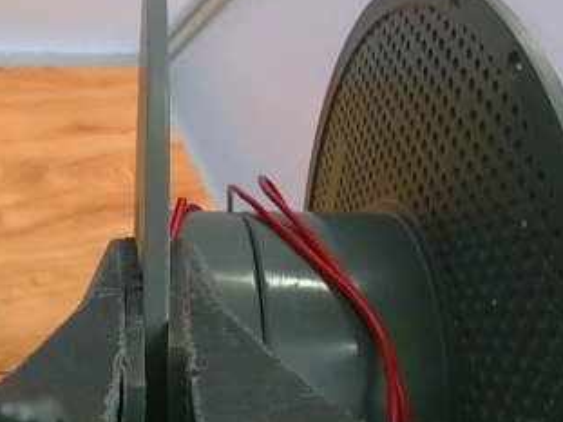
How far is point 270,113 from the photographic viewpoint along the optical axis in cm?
100.9

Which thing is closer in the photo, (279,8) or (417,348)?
(417,348)

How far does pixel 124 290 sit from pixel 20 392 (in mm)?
35

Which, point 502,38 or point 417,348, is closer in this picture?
point 502,38

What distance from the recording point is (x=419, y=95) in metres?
0.170

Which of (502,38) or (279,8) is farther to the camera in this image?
(279,8)

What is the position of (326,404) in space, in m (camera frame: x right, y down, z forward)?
(0.004, 0.019, 0.079)

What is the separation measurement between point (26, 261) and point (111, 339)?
69.4cm

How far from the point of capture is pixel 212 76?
1052 millimetres

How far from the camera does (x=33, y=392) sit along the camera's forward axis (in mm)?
78

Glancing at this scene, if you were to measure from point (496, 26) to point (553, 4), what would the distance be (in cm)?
71.9

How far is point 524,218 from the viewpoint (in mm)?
137

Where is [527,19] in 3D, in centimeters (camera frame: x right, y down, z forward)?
(24.4, -19.4, 82.0)

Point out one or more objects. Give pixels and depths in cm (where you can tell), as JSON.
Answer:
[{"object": "thin flange", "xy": [154, 120], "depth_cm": 11.7}, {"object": "thin red wire", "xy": [355, 296]}]

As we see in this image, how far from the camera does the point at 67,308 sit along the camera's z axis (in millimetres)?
752

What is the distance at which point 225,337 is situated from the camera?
9.7 centimetres

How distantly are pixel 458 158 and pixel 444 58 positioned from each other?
0.068ft

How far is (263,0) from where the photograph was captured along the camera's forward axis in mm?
990
